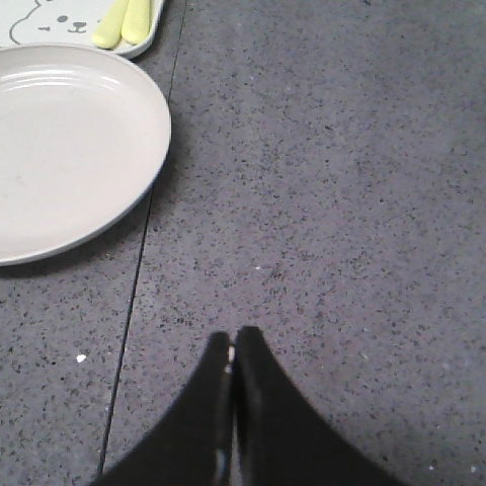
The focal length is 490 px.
Relative to the jaws, the side-to-side position of the plate at 39,141 is 13.8 cm left.
Ignoring sideways offset, the plate at 39,141 is ahead of the fingertips along the tool axis by 25.8 cm.
